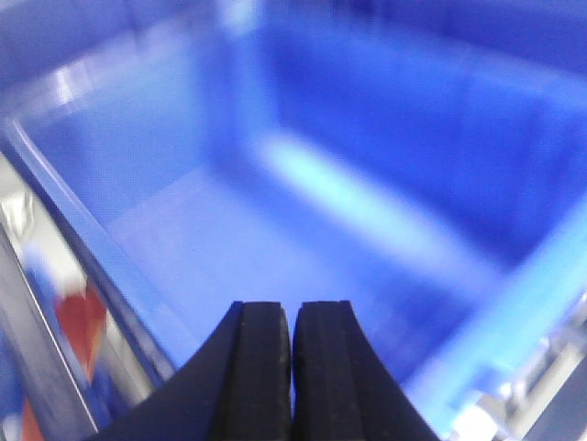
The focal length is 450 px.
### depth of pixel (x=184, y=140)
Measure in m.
0.536 meters

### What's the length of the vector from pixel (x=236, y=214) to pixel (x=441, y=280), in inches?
9.1 inches

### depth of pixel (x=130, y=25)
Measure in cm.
56.0 centimeters

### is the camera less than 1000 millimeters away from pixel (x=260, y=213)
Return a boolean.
true

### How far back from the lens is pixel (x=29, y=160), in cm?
37.5 centimeters

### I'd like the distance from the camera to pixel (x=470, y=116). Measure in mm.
387 millimeters

